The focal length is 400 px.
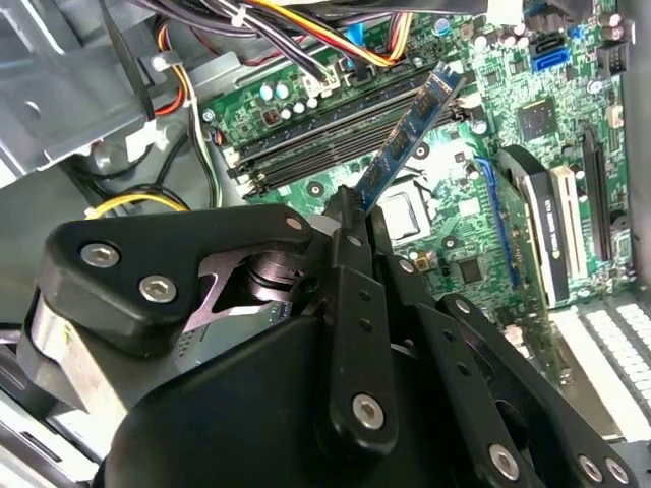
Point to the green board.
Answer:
(510, 90)

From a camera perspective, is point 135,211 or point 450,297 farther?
point 135,211

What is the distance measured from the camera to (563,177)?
0.249m

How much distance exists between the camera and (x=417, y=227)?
0.286 metres

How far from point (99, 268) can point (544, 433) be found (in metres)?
0.098

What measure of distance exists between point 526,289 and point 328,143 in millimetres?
161

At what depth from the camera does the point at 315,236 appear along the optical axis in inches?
4.98

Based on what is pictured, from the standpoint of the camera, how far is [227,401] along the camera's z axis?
0.210ft

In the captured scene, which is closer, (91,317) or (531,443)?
(91,317)

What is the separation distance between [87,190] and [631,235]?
1.303 feet

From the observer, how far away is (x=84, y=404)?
0.075 metres

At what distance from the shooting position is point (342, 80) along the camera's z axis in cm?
24.3

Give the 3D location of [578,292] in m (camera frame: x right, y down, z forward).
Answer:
(0.197, 0.040, 0.310)

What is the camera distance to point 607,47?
21.6cm

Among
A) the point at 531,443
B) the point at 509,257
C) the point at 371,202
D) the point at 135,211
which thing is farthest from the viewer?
the point at 135,211

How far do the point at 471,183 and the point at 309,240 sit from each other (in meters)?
0.190

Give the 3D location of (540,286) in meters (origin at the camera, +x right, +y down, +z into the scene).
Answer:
(0.120, 0.025, 0.223)

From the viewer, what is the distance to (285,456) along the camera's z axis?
6.0 cm
